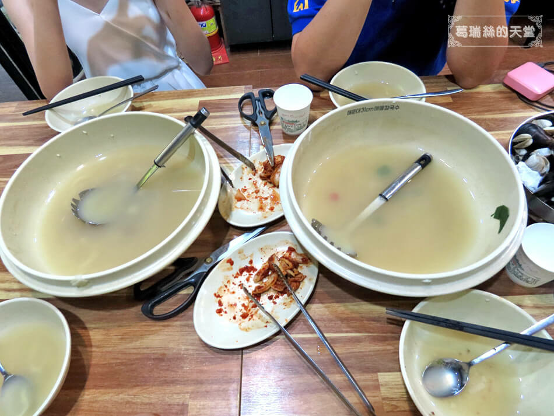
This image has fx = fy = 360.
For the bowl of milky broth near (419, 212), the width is 13 inches.
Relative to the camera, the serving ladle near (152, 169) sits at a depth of 20 inches.
